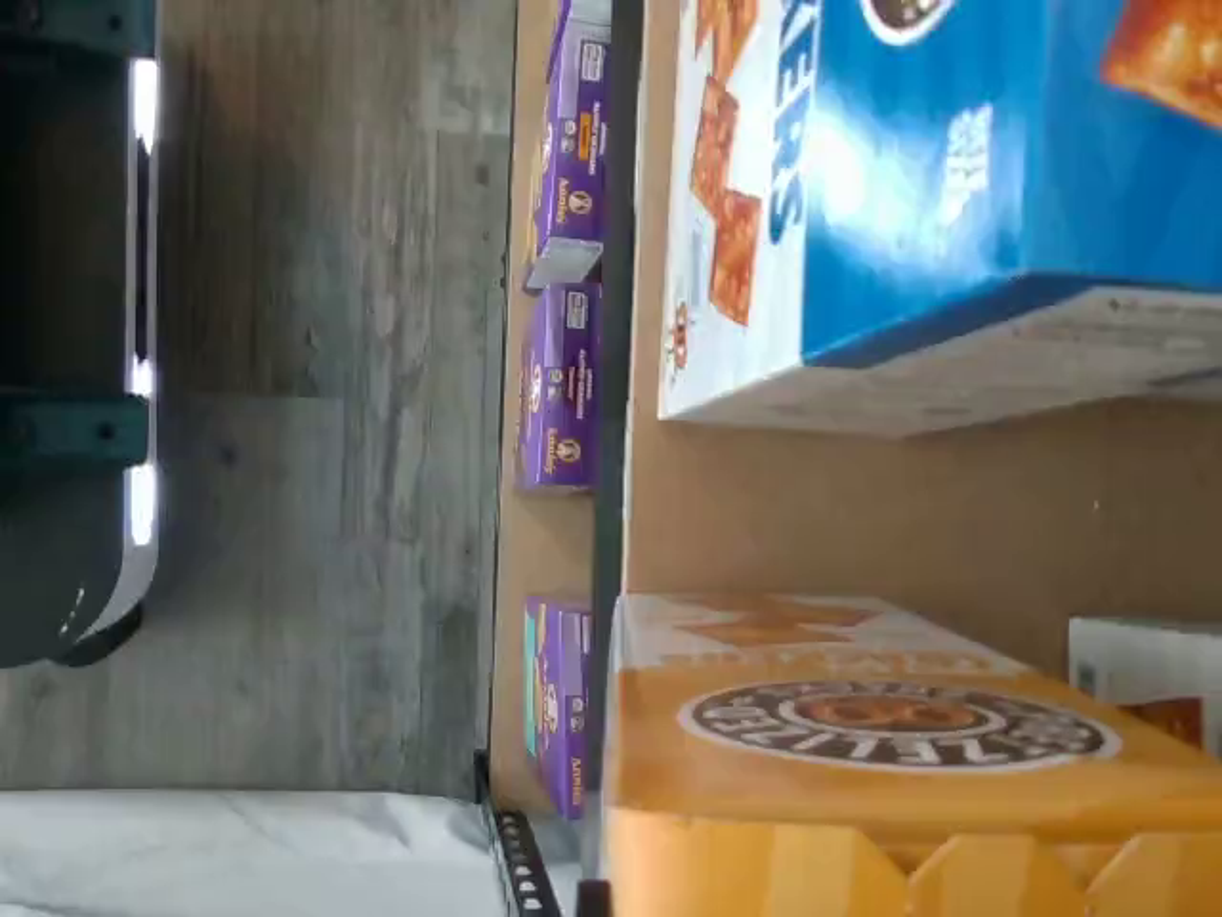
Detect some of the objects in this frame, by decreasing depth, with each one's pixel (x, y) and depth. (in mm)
1. white cloth: [62, 854]; 945 mm
2. purple snack box: [558, 635]; 794 mm
3. purple snack box: [568, 195]; 790 mm
4. purple snack box: [556, 434]; 783 mm
5. white box: [1169, 675]; 301 mm
6. blue cracker box: [888, 216]; 168 mm

